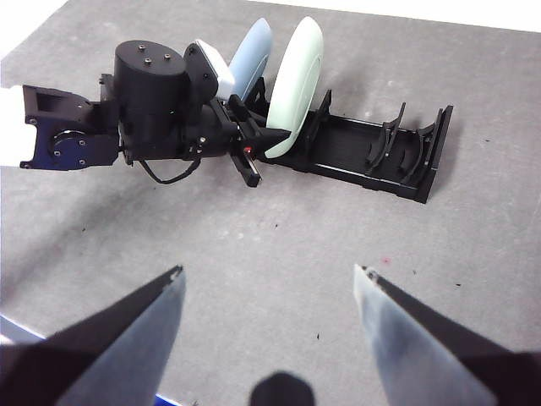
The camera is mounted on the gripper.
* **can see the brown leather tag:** No.
